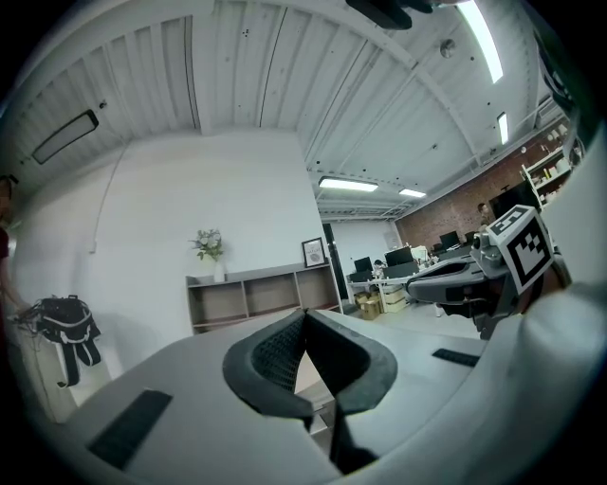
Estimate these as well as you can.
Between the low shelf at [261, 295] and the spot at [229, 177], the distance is 674 millimetres.
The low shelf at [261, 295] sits 674 millimetres from the camera.
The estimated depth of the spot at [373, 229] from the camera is 3063 millimetres.
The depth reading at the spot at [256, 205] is 747 millimetres.
